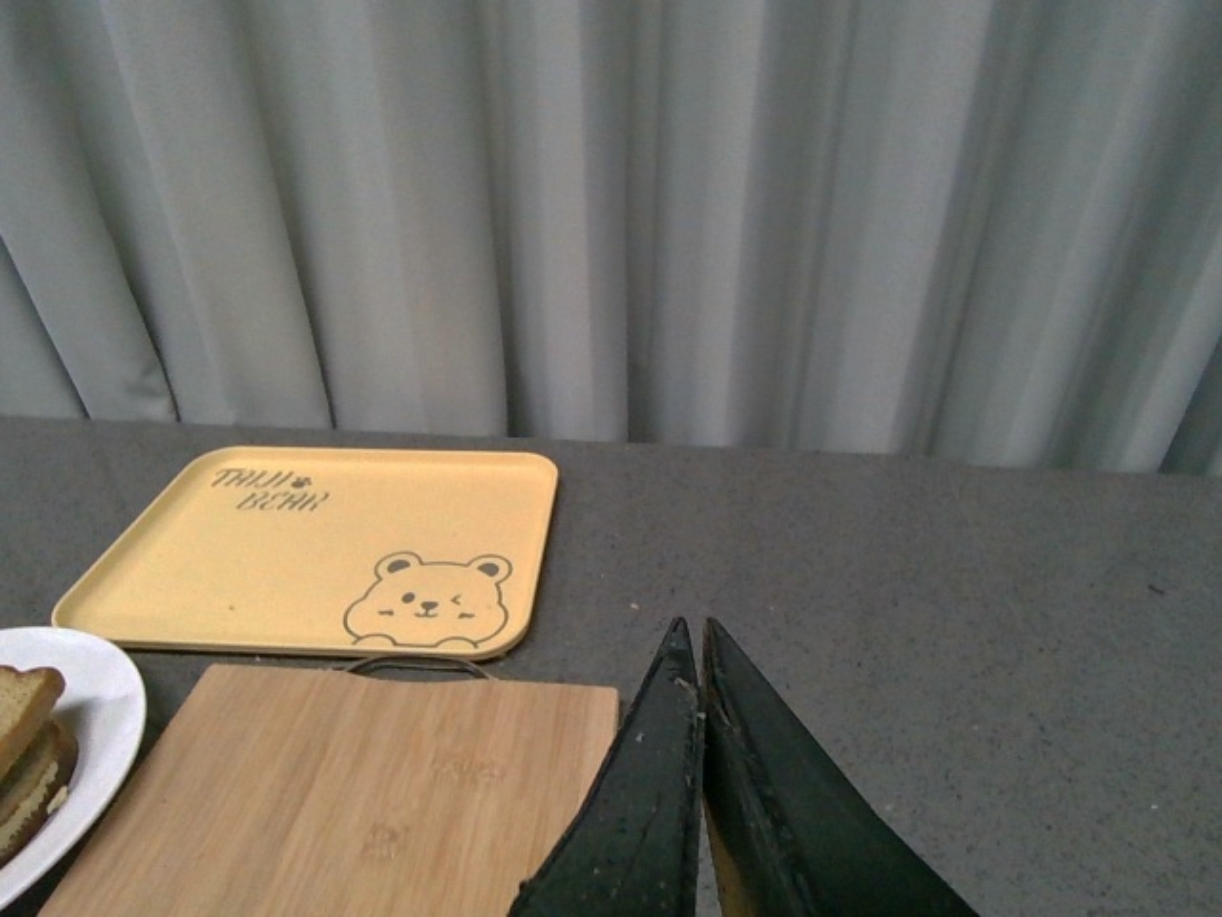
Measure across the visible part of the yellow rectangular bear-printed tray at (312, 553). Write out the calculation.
Real span ≈ 31.2 cm
Edges: (111, 546), (540, 556)
Span in the image = √((540 - 111)² + (556 - 546)²) = 429 px
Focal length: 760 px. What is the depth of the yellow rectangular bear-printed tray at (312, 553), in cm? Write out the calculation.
Depth = focal length × real span / span in the image = 760 × 31.2 / 429 = 55.3 cm
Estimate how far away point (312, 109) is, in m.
0.56
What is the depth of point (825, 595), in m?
0.51
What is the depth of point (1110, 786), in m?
0.39
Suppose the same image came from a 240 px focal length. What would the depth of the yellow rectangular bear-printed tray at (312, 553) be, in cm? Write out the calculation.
Depth = focal length × real span / span in the image = 240 × 31.2 / 429 = 17.5 cm
